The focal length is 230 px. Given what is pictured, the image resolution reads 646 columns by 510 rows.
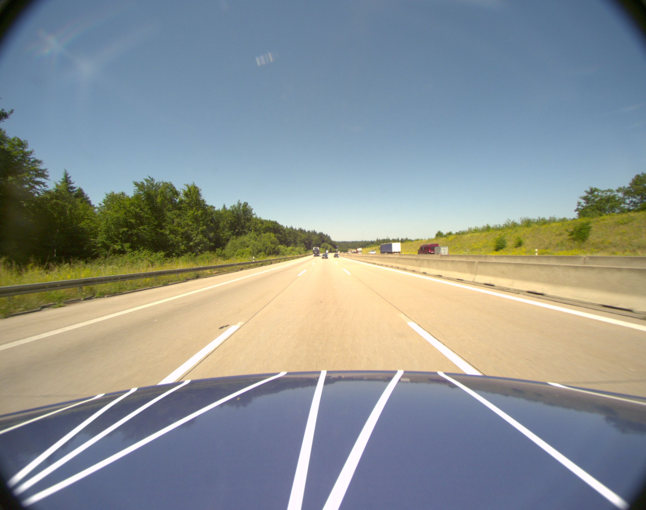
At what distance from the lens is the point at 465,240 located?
5740 cm

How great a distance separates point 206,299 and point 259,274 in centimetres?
1126

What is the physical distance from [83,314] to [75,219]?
45.4 meters

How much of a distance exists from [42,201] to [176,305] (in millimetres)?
43267

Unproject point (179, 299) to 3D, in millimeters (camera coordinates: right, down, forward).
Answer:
(-5757, 1683, 8989)

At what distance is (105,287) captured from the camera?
33.6 ft

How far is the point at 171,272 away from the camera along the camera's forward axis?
13.9m

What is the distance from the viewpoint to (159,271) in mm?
13990

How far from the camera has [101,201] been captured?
43.4m

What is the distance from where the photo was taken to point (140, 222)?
3491cm

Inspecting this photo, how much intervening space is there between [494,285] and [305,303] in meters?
7.64

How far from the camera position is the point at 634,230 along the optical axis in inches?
1004

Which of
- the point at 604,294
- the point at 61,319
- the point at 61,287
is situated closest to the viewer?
the point at 604,294

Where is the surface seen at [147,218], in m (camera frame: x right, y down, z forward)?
(-28.12, -6.25, 36.02)

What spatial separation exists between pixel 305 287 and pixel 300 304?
12.0 ft

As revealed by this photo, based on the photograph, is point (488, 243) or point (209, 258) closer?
point (209, 258)

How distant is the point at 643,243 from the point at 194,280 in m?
41.7

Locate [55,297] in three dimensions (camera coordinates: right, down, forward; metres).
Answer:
(-9.59, 1.44, 8.09)

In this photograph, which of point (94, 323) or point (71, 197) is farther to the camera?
point (71, 197)

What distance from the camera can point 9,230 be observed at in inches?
1097

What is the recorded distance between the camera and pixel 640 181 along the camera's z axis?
48.4 metres

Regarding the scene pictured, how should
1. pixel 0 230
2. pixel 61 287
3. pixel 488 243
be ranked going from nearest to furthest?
pixel 61 287 → pixel 0 230 → pixel 488 243

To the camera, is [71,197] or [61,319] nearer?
[61,319]
